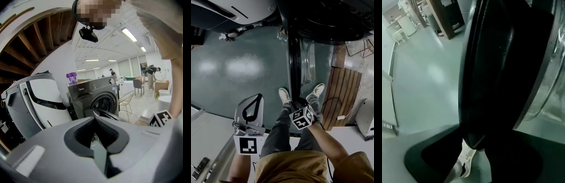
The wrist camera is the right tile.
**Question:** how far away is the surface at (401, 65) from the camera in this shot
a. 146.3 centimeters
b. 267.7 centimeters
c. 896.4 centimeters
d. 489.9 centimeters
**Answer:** a. 146.3 centimeters

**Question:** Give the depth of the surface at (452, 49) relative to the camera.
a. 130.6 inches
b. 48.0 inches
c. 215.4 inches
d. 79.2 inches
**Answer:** b. 48.0 inches

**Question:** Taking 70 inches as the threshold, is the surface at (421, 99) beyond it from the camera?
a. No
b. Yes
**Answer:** a. No

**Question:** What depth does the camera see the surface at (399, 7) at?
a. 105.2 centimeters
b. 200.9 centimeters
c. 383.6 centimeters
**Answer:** b. 200.9 centimeters

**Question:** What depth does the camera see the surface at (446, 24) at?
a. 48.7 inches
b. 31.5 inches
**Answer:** a. 48.7 inches

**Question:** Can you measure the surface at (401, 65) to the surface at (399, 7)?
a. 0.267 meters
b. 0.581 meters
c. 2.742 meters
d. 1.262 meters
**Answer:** c. 2.742 meters

